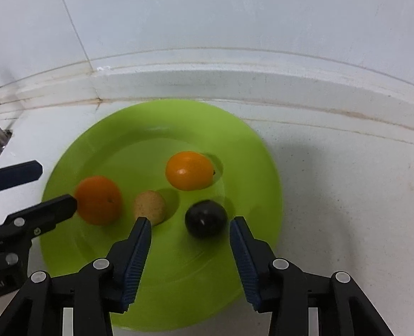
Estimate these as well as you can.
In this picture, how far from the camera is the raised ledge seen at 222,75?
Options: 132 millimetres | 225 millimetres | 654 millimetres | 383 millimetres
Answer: 225 millimetres
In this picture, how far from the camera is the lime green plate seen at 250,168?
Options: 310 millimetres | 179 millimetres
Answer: 179 millimetres
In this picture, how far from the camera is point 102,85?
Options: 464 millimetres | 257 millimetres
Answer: 257 millimetres
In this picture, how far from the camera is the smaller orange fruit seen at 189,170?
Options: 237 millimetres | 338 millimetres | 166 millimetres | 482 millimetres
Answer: 166 millimetres
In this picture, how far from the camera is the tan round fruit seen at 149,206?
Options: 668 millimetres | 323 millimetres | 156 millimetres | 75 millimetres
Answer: 156 millimetres
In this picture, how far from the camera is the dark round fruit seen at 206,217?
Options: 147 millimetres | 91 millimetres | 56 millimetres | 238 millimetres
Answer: 147 millimetres
